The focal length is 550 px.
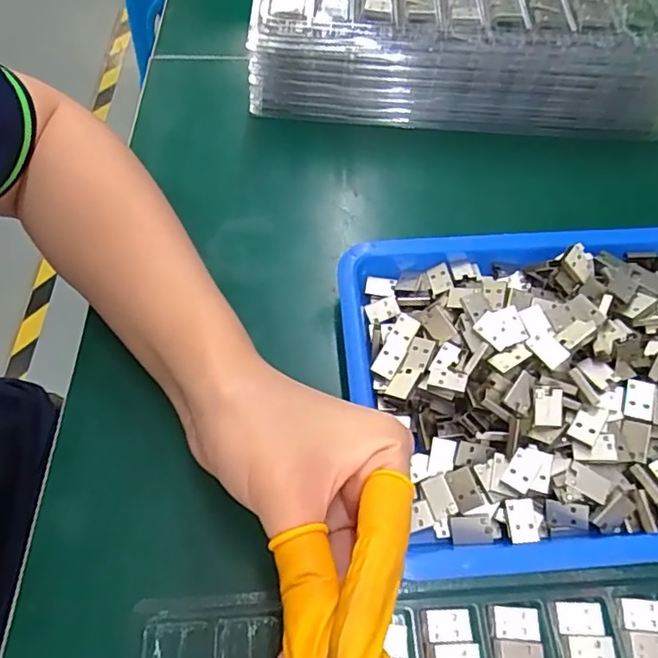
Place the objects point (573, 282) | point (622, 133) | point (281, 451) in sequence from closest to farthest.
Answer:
point (281, 451) < point (573, 282) < point (622, 133)

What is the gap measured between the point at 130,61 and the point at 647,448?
1.779 meters

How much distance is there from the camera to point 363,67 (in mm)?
356

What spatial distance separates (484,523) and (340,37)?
0.959 feet

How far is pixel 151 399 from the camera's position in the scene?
0.981 ft

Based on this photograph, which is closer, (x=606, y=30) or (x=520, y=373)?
(x=520, y=373)

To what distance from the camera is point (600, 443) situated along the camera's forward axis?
248 millimetres

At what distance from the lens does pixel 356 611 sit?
0.162 meters

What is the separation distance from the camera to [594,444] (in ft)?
0.815

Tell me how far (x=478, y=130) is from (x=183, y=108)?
0.738ft

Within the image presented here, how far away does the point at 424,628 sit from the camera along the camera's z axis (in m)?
0.241

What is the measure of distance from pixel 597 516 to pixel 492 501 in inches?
1.71

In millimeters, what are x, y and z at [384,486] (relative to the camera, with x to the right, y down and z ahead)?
(19, 54, 194)

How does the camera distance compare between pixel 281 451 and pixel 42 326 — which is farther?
pixel 42 326

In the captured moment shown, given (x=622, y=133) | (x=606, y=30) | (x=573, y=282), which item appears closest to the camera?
(x=573, y=282)

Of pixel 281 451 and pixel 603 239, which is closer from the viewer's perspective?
pixel 281 451

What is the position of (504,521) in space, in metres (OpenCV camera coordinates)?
(0.079, 0.087, 0.254)

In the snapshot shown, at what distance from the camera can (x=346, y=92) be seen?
37.6cm

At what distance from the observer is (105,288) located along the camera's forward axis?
0.879 ft

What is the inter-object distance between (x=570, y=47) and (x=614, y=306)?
7.02 inches

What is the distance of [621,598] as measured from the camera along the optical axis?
24.5cm

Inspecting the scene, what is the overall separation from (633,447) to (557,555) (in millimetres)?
62

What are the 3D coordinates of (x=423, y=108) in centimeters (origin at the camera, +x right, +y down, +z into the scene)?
(6.6, -15.5, 38.0)
